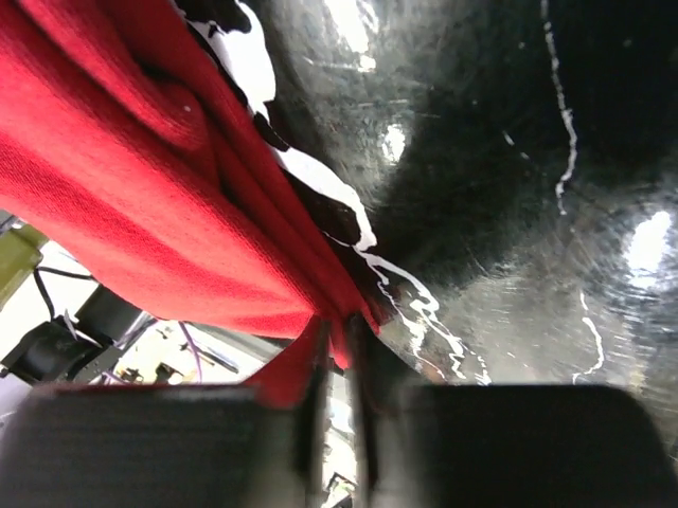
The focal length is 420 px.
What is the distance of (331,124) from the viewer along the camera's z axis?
2.95 inches

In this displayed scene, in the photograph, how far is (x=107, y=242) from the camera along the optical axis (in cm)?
12.4

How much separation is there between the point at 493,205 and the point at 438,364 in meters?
0.107

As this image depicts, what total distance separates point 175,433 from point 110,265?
0.131 meters

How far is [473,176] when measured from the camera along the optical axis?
0.068 m

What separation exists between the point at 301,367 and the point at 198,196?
0.043 m

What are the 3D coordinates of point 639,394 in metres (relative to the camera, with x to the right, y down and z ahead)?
(0.074, 0.034, 0.102)

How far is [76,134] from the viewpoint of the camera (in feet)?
0.263

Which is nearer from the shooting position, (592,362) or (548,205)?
(548,205)

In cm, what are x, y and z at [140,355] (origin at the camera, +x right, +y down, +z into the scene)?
(-71.9, 34.2, 146.0)

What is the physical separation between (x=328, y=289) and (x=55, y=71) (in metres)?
0.081

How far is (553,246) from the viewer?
0.072 meters

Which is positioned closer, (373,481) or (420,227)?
(373,481)

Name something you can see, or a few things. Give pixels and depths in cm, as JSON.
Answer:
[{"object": "red t-shirt", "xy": [138, 213], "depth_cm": 10.3}]

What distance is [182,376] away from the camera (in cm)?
149.3

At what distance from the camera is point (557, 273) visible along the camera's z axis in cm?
7.8

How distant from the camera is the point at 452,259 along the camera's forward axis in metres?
0.093

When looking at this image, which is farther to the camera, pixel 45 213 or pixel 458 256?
pixel 45 213
